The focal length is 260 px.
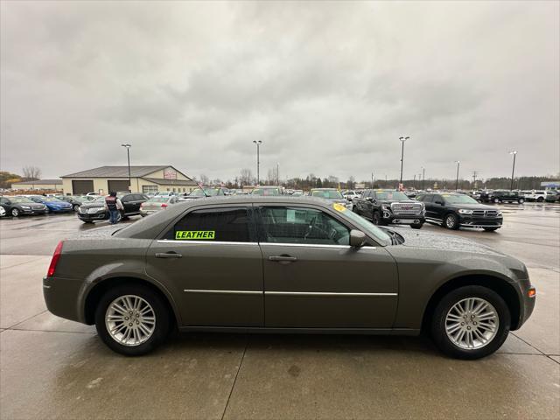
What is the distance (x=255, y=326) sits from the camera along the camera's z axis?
2713mm

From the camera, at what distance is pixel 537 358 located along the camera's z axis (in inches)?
105

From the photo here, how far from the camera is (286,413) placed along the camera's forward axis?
2.03m

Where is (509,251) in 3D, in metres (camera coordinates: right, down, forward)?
(6.41, 1.16, 7.36)

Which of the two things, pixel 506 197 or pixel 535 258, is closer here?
pixel 535 258

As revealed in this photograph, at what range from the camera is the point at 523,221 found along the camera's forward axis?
15.1 metres

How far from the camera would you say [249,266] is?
103 inches

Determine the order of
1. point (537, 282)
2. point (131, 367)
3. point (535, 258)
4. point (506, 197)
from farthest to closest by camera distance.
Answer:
point (506, 197)
point (535, 258)
point (537, 282)
point (131, 367)

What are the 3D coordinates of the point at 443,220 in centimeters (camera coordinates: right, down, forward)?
(761, 51, 1231)

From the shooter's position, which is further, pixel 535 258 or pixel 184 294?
pixel 535 258

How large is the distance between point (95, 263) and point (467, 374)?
3768mm

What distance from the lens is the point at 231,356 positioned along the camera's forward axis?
271cm

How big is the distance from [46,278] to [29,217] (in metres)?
22.2

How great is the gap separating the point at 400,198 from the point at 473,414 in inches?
462

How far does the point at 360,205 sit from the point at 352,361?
1358 centimetres

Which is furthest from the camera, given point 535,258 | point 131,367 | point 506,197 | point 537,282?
point 506,197

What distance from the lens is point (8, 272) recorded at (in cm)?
542

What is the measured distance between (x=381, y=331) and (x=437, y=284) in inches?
28.0

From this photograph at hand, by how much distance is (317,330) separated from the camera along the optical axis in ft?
8.80

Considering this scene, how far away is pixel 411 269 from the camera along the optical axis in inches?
102

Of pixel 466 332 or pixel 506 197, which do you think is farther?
pixel 506 197

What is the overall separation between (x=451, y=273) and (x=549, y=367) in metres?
1.27

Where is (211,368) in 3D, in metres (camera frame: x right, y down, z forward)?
(-0.66, 1.52, 2.53)
